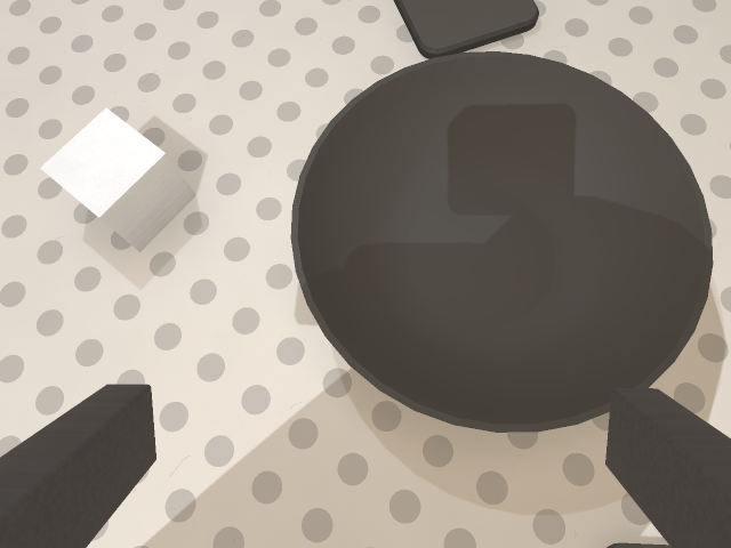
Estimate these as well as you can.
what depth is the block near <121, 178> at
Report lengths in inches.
9.9 inches.
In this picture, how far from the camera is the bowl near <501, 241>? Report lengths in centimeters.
27.4 centimeters.
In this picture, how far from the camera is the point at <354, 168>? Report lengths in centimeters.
26.6 centimeters.
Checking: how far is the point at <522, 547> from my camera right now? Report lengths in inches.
9.1 inches.
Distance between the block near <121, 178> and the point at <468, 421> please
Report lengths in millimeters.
190 millimeters.
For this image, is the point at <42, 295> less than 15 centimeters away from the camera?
No.
